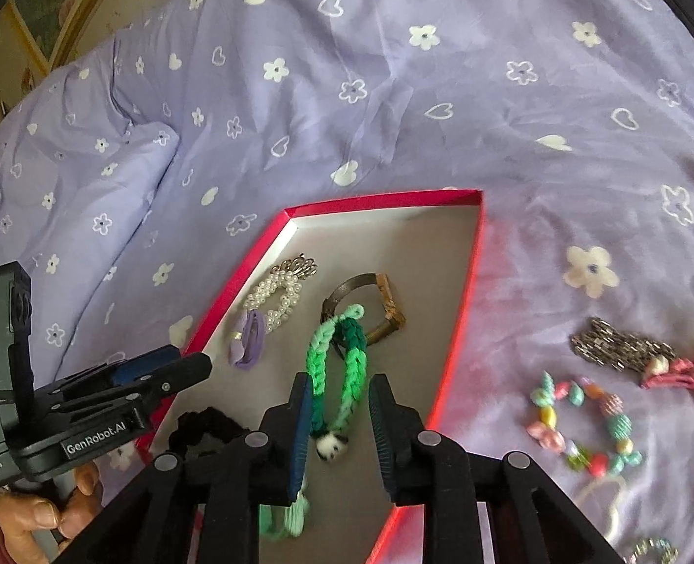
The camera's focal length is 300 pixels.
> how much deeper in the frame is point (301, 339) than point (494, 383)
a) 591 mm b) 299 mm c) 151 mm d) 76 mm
d
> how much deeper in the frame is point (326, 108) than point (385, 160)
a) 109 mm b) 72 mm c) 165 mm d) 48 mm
b
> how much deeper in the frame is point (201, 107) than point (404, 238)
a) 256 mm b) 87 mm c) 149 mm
a
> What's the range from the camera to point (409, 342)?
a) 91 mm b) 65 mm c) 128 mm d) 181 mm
d
